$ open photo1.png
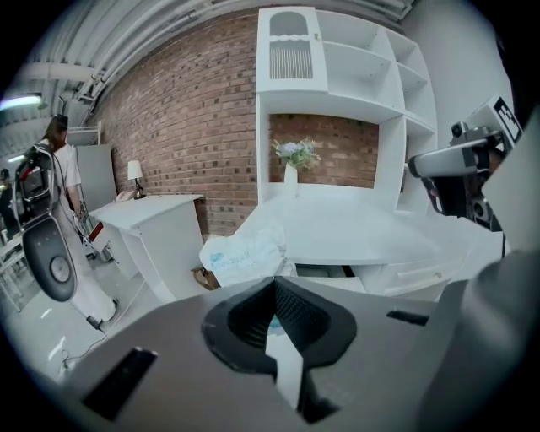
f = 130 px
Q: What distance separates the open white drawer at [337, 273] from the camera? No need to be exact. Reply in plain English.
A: About 18 in from the camera.
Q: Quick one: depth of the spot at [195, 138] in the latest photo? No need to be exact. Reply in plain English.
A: Roughly 32 in.
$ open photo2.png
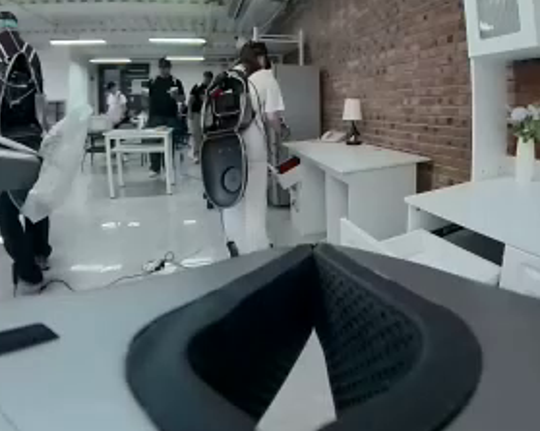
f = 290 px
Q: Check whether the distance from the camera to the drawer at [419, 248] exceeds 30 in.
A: yes
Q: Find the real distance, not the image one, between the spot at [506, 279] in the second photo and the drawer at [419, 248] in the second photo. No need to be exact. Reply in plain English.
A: About 14 in, straight-line.
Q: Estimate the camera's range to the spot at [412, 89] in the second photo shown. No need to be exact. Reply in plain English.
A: It's 64 in away.
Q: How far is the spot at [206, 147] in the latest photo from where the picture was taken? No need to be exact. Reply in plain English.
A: 69 in, roughly.
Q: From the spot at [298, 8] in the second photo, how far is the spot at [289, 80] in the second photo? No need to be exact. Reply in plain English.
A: It comes to 53 in.
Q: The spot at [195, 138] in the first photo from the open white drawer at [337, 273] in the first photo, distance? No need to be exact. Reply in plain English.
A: Close to 49 in.
